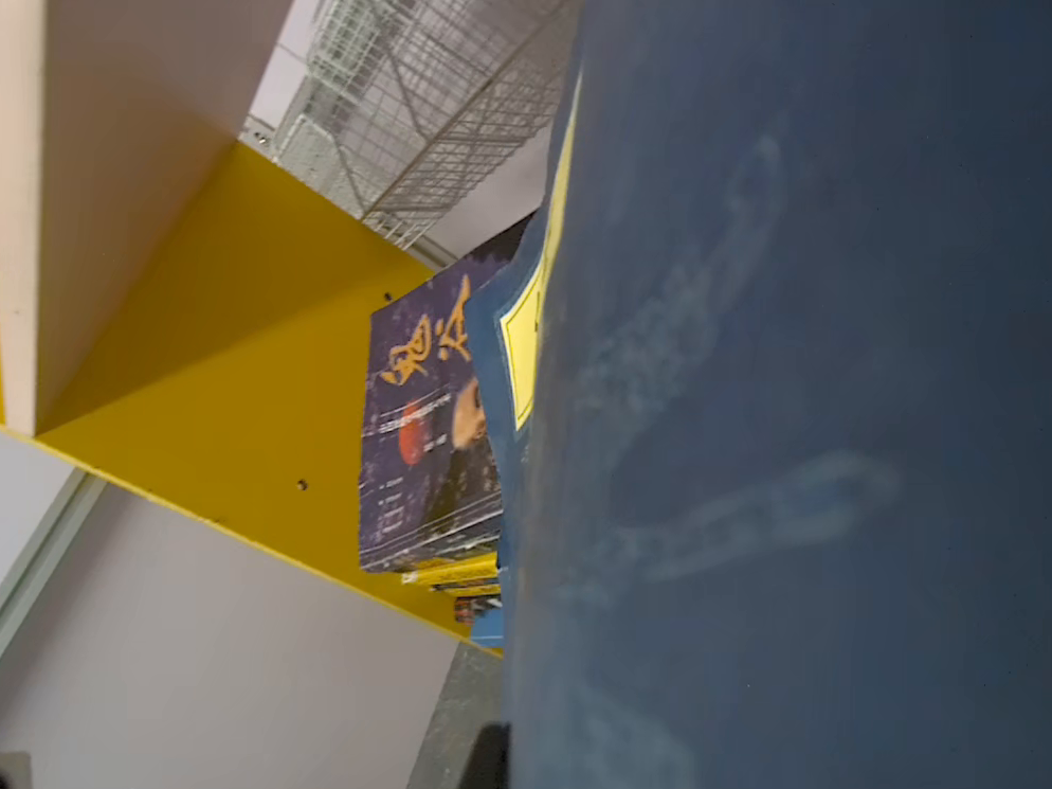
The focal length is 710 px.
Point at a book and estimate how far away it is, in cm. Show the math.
Location: (424, 454)
Endpoints: (422, 563), (449, 267)
Size in pixels = √((449 − 422)² + (563 − 267)²) = 297 px
Actual size ≈ 15.3 cm
Distance from the camera = focal length × actual size ÷ size in pixels = 710 × 15.3 ÷ 297 = 36.6 cm
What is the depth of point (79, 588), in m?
0.633
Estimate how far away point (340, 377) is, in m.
0.433
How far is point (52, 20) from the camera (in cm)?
12.2
